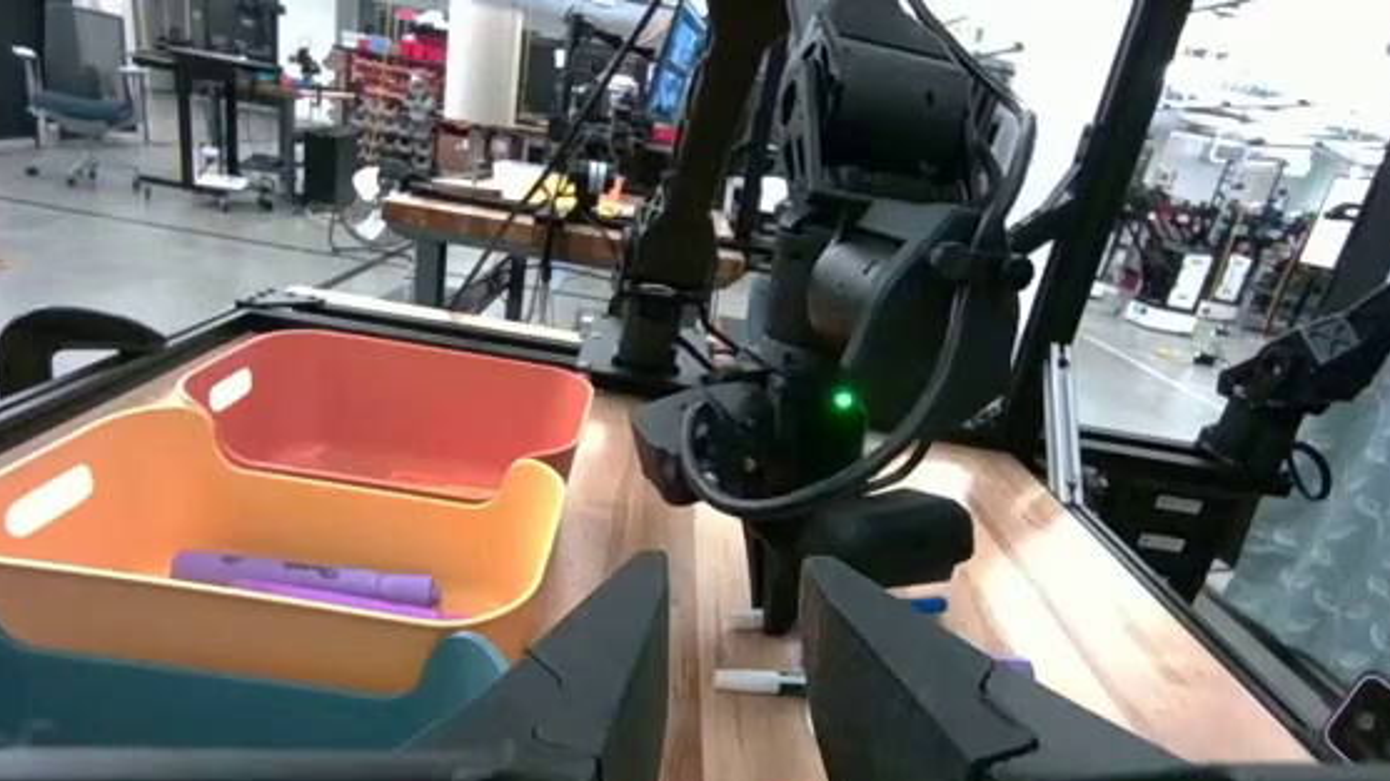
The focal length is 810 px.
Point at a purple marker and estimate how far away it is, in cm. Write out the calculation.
Location: (263, 570)
Endpoints: (174, 564), (437, 591)
Size in the image = √((437 − 174)² + (591 − 564)²) = 264 px
Actual size ≈ 11.3 cm
Depth = focal length × actual size / size in the image = 810 × 11.3 / 264 = 34.7 cm
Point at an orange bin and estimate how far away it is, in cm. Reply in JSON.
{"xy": [68, 527], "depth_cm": 34.0}
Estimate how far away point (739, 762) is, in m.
0.354
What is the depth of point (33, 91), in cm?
396.7
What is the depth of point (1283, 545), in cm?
201.9
